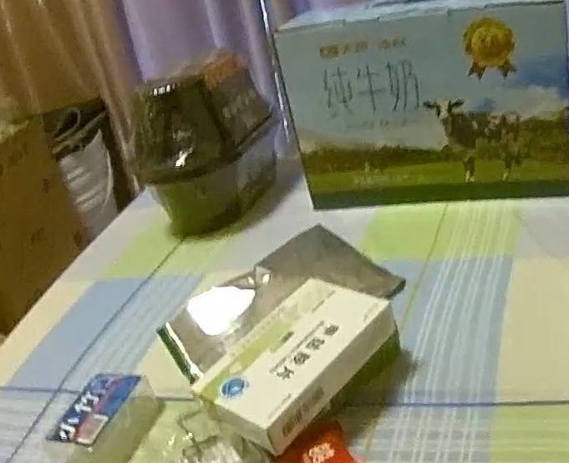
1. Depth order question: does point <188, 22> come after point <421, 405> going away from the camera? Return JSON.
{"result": true}
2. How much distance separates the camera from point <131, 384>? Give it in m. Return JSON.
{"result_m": 0.443}
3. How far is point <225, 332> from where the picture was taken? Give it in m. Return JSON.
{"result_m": 0.440}
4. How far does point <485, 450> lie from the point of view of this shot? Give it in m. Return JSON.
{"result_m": 0.335}
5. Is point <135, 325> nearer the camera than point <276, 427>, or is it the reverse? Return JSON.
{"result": "point <276, 427>"}
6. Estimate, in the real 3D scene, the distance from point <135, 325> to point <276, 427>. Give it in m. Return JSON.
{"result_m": 0.269}
